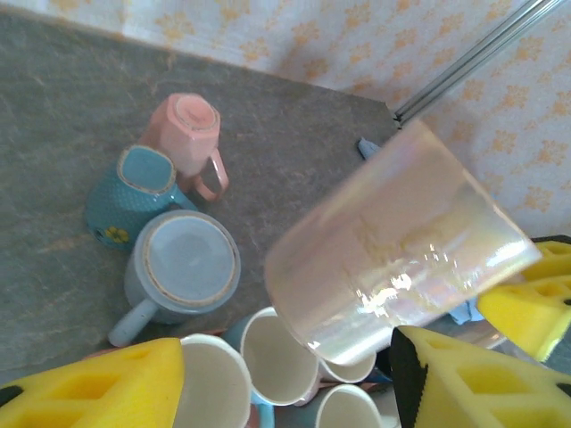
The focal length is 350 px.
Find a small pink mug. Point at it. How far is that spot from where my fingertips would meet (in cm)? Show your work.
Where the fingertips would meet: pixel (285, 344), depth ~ 9.4 cm
Small pink mug: pixel (183, 129), depth ~ 35.5 cm
Ahead = object depth - fingertip depth = 35.5 - 9.4 = 26.1 cm
Right of the fingertips ~ -10.0 cm
Down from the fingertips ~ -12.1 cm
Distance = sqrt(ahead**2 + right**2 + down**2) = sqrt(26.1**2 + (-10.0)**2 + (-12.1)**2) = 30.5 cm
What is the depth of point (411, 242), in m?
0.15
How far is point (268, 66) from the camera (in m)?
0.66
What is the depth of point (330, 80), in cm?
74.7
